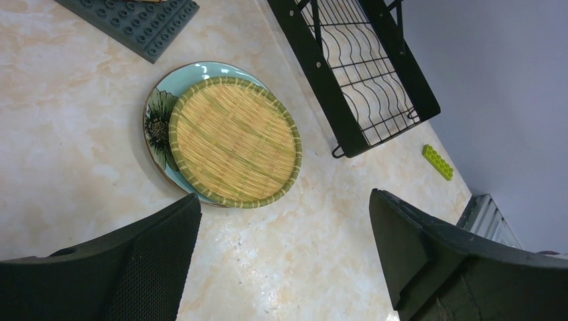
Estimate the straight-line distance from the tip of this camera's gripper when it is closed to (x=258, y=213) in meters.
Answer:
0.244

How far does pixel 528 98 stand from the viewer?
609mm

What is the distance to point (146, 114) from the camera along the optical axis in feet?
1.053

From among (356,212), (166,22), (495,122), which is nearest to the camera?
(166,22)

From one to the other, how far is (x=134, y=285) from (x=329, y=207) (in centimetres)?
38.7

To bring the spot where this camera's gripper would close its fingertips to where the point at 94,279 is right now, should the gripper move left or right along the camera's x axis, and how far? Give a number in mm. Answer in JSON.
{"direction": "left", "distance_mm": 45}

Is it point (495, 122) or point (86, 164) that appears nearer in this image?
point (86, 164)

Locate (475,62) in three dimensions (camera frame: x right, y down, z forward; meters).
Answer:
(0.419, -0.221, 0.644)

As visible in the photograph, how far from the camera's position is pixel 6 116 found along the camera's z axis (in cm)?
27.4

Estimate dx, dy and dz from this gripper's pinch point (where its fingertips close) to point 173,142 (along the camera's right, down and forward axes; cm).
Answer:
(-12.7, -4.0, 17.1)

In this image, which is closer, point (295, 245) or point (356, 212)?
point (295, 245)

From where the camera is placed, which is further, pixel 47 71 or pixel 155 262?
pixel 47 71

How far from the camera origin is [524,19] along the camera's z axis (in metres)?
0.561

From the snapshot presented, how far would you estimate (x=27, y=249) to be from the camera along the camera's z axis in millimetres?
253

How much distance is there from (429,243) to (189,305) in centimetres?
29.6

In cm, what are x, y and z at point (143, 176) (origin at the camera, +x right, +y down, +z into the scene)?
(-16.3, 1.8, 32.3)

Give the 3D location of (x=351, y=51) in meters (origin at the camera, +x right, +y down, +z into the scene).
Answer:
(0.127, -0.221, 0.582)

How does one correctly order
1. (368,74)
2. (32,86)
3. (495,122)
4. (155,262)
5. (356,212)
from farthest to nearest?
1. (495,122)
2. (368,74)
3. (356,212)
4. (32,86)
5. (155,262)

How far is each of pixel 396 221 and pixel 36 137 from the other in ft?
1.112

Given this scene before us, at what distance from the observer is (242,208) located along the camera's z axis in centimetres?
37.5

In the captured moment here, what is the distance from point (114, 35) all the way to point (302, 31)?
26.2cm

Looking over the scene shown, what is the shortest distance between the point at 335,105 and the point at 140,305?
16.02 inches

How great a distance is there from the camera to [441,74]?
701 mm

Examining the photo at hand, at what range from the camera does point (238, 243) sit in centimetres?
35.8

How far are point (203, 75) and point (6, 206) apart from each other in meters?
0.242

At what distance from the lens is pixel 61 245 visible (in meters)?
0.267

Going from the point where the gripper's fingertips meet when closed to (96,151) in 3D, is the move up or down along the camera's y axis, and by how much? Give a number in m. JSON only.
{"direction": "up", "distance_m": 0.029}
